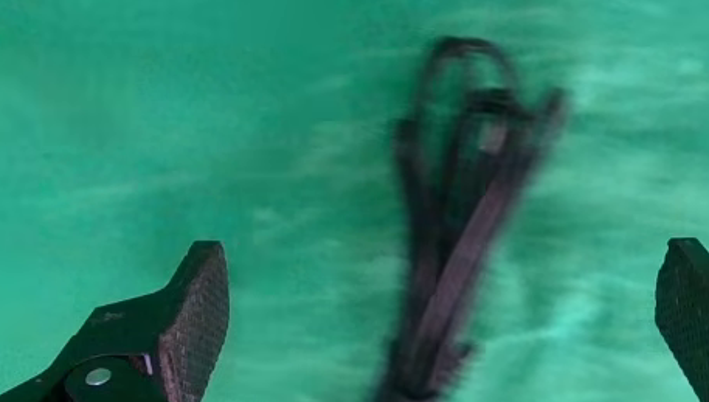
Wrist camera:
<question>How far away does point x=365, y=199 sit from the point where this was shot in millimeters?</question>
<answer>180 mm.</answer>
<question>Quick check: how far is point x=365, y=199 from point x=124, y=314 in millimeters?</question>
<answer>78 mm.</answer>
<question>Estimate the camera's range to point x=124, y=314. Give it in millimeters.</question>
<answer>118 mm.</answer>
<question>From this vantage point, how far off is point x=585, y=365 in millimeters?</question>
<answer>188 mm.</answer>
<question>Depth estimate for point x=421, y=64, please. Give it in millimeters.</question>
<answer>174 mm.</answer>
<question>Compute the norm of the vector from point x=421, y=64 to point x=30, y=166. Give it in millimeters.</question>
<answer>102 mm.</answer>
